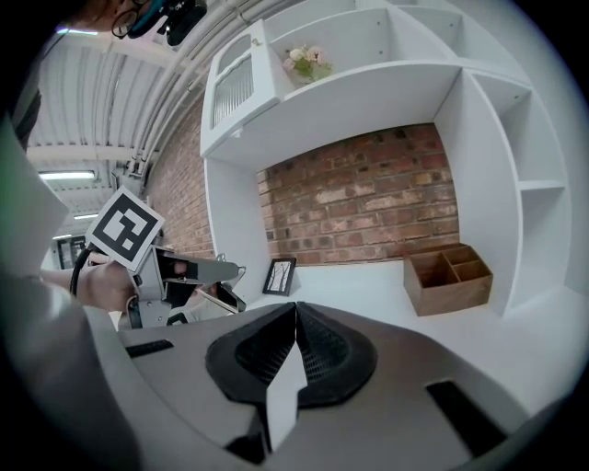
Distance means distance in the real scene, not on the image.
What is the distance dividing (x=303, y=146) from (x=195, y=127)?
127.8cm

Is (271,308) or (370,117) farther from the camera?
(370,117)

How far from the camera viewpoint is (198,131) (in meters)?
0.905

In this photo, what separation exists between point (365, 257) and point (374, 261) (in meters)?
0.036

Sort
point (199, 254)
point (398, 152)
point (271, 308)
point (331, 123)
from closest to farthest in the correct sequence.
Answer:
1. point (271, 308)
2. point (331, 123)
3. point (398, 152)
4. point (199, 254)

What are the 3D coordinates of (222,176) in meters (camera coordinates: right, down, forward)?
(-0.247, -0.197, 0.416)

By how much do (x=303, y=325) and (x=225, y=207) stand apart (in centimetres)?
43.3

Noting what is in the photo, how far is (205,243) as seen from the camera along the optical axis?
969 mm

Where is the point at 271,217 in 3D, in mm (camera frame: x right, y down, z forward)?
(-119, -83, 657)

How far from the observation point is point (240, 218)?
47.5cm

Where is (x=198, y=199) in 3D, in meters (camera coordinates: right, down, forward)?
(-0.771, -0.283, 0.953)

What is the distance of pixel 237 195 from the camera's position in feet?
1.548

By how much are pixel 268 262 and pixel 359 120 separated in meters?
0.600

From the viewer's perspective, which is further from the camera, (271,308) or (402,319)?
(402,319)

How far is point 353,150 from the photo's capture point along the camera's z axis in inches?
17.88

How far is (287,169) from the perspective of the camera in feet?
1.919

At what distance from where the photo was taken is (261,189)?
660 mm

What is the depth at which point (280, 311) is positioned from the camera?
0.091m

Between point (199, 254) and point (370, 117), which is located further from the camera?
point (199, 254)

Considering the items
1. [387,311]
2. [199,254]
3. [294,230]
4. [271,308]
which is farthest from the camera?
[199,254]

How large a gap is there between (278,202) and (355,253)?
398 mm

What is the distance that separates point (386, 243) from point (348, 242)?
0.139 metres

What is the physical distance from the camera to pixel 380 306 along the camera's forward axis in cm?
30.5
